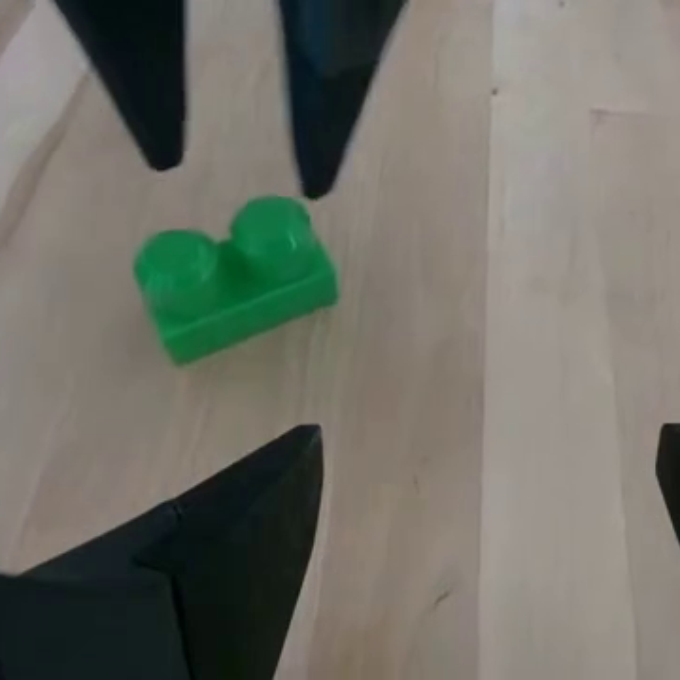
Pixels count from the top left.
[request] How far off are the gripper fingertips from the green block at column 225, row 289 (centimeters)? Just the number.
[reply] 12.9
